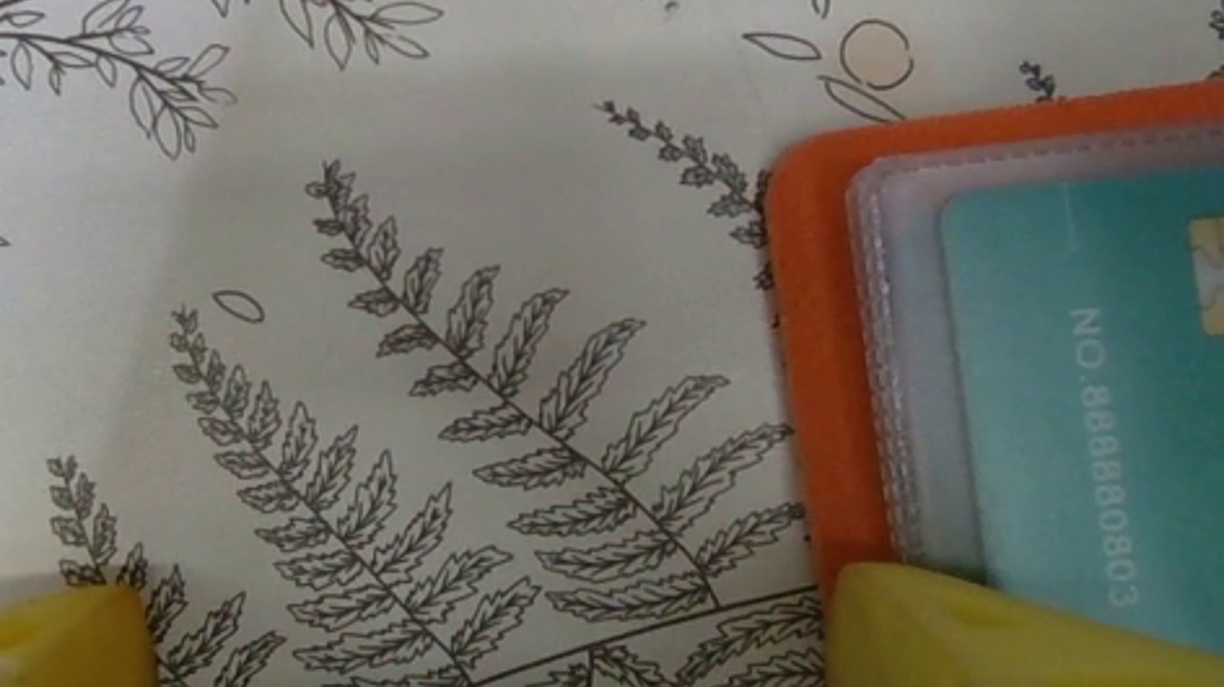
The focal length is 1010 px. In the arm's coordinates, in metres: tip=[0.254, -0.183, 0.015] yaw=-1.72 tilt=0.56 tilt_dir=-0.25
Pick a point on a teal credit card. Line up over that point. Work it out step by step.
Teal credit card: at (1118, 309)
Spot straight below the gripper: (485, 615)
Offset right in the image ≈ 0.057 m
Offset up in the image ≈ 0.028 m
Image right, in the arm's axes = (cos(yaw), sin(yaw)) = (cos(-1.72), sin(-1.72)) = (-0.149, -0.989)
Image up, in the arm's axes = (-sin(yaw), cos(yaw)) = (0.989, -0.149)
Move = offset right × image right + offset up × image up = 0.057 × (-0.149, -0.989) + 0.028 × (0.989, -0.149) = (0.019, -0.061) m
Target = tip + move = (0.254, -0.183) + (0.019, -0.061) = (0.273, -0.244) m
Length of the move = √(0.019² + (-0.061)²) = 0.064 m
Lined up before the move (within 0.02 m)? 0.064 ≥ 0.02, so no
